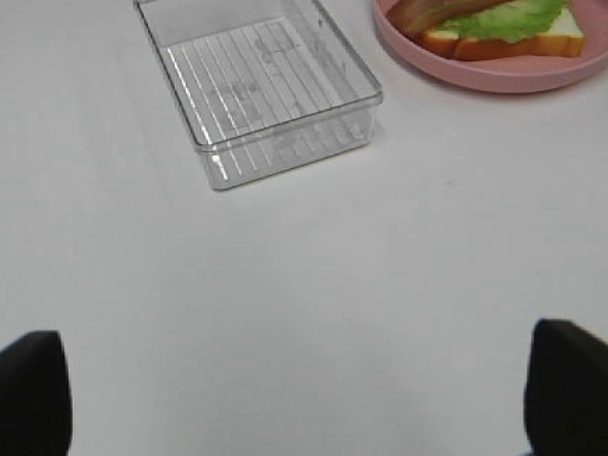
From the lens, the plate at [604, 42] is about 54.5 centimetres away.
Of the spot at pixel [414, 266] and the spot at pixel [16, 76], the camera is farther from the spot at pixel [16, 76].
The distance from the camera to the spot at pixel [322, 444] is 36.5 centimetres.
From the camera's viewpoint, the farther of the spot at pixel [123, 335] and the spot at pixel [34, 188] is the spot at pixel [34, 188].
